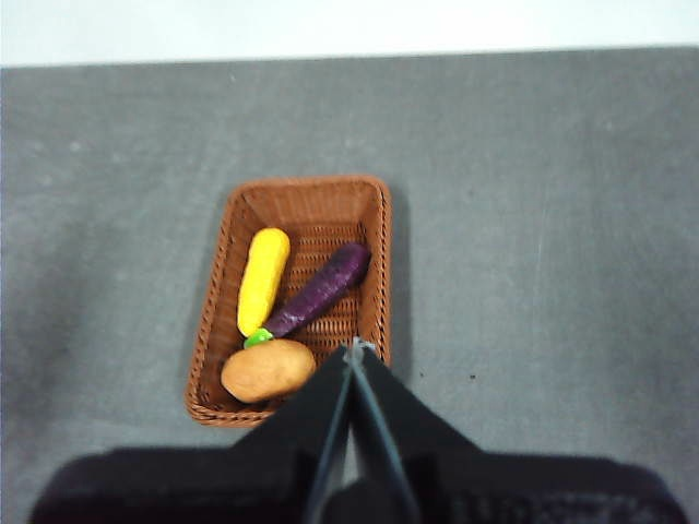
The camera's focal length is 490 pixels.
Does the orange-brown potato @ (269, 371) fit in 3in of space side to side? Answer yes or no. Yes
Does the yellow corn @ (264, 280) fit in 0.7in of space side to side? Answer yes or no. No
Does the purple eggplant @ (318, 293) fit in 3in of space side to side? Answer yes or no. Yes
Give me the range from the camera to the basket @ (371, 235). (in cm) Looks like 56.9cm.
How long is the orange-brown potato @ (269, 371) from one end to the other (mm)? My estimate is 90mm.
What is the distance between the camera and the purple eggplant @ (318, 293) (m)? About 0.523m from the camera.
